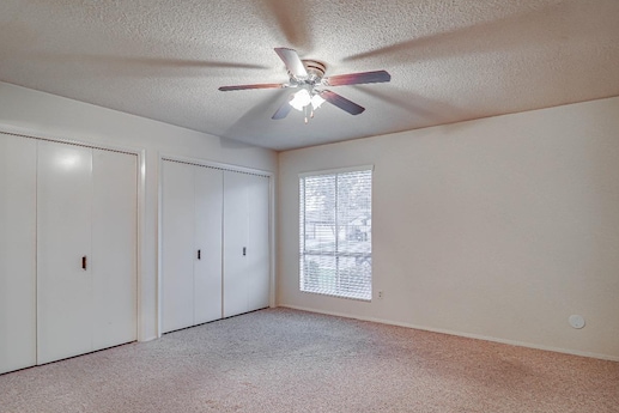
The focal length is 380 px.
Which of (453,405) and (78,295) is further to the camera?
(78,295)

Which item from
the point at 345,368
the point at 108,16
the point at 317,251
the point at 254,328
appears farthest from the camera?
the point at 317,251

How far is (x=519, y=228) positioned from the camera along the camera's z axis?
391cm

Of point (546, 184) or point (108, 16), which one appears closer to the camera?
point (108, 16)

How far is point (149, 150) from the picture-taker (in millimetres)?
4256

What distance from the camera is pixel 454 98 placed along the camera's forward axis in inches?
140

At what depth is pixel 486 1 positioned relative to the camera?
206 cm

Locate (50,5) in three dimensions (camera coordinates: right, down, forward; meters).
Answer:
(-1.42, -1.10, 2.14)

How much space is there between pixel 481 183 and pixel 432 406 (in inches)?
98.7

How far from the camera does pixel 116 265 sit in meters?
3.96

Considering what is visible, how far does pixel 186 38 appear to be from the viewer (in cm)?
249

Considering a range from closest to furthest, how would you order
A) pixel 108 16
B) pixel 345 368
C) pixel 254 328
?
pixel 108 16 < pixel 345 368 < pixel 254 328

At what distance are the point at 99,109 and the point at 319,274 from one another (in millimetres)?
3355

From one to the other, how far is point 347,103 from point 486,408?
7.89 feet

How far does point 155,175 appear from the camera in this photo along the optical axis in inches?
169

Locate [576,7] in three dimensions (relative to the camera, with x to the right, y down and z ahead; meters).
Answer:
(1.46, -1.08, 2.10)

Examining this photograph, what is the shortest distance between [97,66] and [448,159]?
357 cm

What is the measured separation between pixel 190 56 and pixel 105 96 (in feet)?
4.36

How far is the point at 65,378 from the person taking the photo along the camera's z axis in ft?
10.1

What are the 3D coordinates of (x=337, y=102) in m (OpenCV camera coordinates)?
(0.22, -0.82, 3.02)

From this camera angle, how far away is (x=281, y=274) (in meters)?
5.87

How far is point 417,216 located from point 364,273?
1.04 m

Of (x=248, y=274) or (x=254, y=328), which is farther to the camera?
(x=248, y=274)
